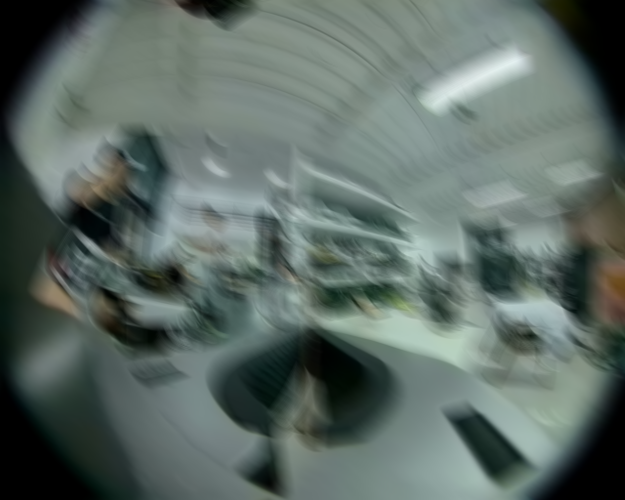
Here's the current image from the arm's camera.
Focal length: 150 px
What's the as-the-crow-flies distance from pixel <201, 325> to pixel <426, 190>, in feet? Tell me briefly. Roughly 16.2 ft in a straight line.
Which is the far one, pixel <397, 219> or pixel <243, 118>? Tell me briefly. Pixel <397, 219>, by depth.
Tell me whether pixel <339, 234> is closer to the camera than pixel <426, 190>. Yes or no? yes
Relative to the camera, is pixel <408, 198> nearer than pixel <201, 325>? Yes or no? no
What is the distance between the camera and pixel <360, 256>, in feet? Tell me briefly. Roughly 5.3 ft from the viewpoint.
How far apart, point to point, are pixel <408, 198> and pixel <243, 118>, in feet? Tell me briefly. I get 12.8 ft.
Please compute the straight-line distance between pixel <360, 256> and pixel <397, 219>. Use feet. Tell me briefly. Estimated: 4.0 ft.
